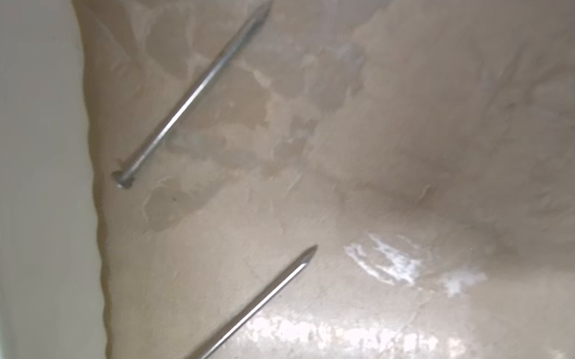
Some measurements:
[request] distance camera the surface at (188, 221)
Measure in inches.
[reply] 5.8 in
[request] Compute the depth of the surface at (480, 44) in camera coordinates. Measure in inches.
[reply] 4.2 in
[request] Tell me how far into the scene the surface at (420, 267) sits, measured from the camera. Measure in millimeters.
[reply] 122 mm
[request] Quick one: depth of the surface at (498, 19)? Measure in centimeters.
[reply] 10.3 cm
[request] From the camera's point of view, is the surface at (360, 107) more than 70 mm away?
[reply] Yes
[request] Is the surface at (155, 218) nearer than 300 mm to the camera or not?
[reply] Yes
